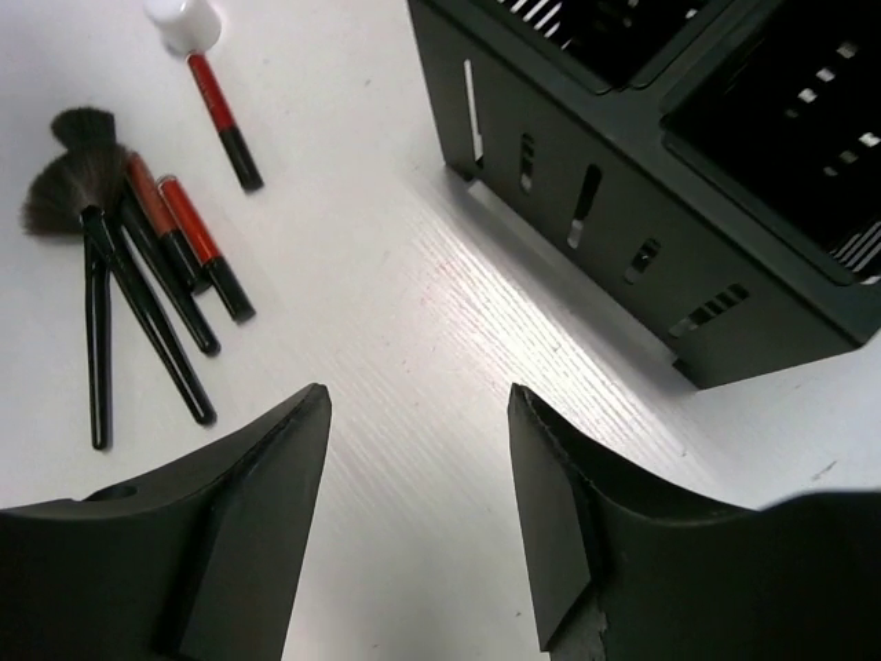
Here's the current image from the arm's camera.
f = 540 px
Input: Before grasping the white cylinder @ (187,24), should you move the gripper right? (yes/no)
Output: No
Input: Compute the depth of the white cylinder @ (187,24) in camera coordinates.
Output: About 0.329 m
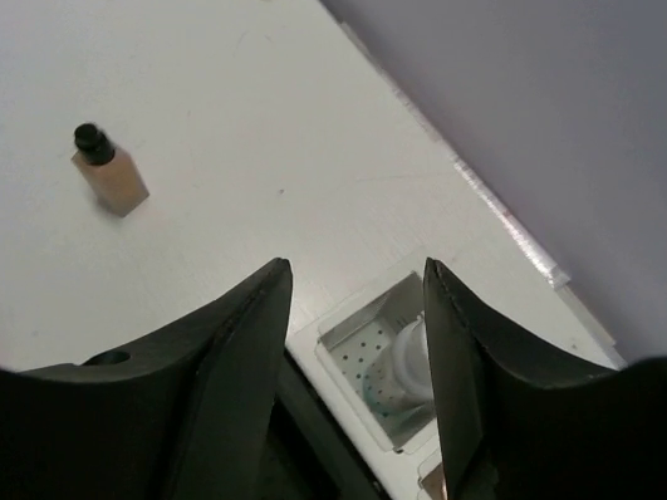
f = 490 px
Input: Before grasping the square tan bottle @ (107,166), should you move the gripper right? (yes/no)
Output: No
Input: Compute the depth of the square tan bottle @ (107,166) in camera coordinates.
Output: About 0.371 m
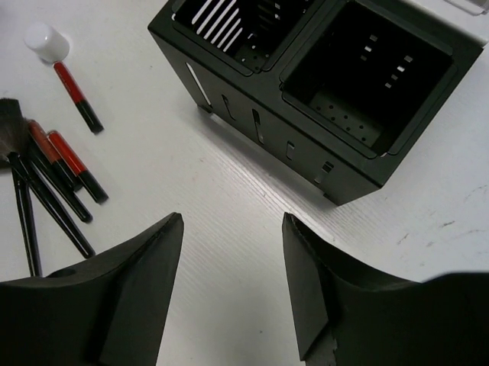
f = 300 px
Input: Before grasping the white cylinder @ (43,38), should you move the gripper right? (yes/no)
Output: No
Input: Compute the depth of the white cylinder @ (43,38) in camera coordinates.
Output: About 0.333 m
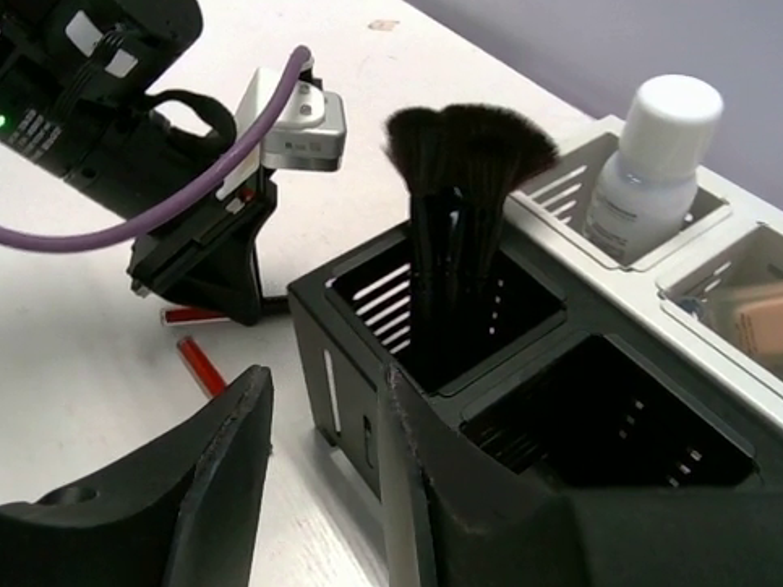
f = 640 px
Input: Before grasping the white-capped bottle @ (647,187), should you move the gripper right? (yes/no)
Output: Yes
Input: Compute the depth of the white-capped bottle @ (647,187) in camera coordinates.
Output: About 0.285 m
